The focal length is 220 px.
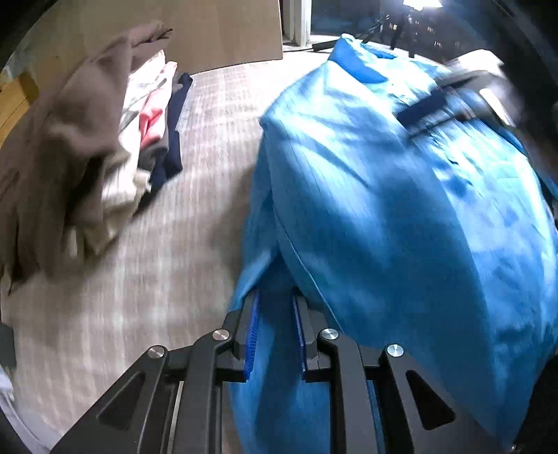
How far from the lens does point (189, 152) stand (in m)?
0.195

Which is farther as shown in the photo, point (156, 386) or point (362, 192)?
point (362, 192)

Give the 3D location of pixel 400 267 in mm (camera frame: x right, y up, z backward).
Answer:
(68, -18, -103)

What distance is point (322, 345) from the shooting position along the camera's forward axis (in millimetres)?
73

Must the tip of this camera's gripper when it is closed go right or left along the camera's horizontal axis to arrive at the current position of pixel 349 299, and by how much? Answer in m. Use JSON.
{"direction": "right", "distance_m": 0.037}

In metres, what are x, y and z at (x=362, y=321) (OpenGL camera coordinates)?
(0.045, -0.045, -0.101)

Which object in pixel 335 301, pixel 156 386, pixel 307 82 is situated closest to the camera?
pixel 156 386

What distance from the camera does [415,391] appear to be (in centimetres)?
4.7

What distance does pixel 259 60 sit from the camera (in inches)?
11.25

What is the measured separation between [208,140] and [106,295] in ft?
0.586

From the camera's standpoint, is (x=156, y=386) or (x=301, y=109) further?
(x=301, y=109)

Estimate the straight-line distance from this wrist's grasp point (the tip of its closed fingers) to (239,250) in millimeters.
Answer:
39

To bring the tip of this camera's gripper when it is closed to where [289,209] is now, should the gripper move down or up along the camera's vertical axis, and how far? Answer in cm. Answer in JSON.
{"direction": "up", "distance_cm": 4.8}

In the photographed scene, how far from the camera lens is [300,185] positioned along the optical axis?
0.109 metres

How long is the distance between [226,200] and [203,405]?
145mm

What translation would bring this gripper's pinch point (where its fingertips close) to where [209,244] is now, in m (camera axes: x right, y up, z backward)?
(-0.048, 0.028, -0.020)

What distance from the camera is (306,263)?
0.347 feet

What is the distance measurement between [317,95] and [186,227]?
0.478 ft

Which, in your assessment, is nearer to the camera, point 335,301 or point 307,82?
point 335,301

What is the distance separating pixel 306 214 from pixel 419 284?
77 millimetres

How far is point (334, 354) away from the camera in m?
0.067

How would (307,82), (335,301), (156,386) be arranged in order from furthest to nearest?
(307,82), (335,301), (156,386)

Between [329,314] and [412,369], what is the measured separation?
0.175ft

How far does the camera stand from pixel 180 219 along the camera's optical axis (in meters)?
0.161

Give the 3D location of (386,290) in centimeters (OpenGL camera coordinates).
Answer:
(5.9, -2.9, -10.2)

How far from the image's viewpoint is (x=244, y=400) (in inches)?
3.73

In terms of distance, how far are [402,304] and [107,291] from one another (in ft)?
0.708
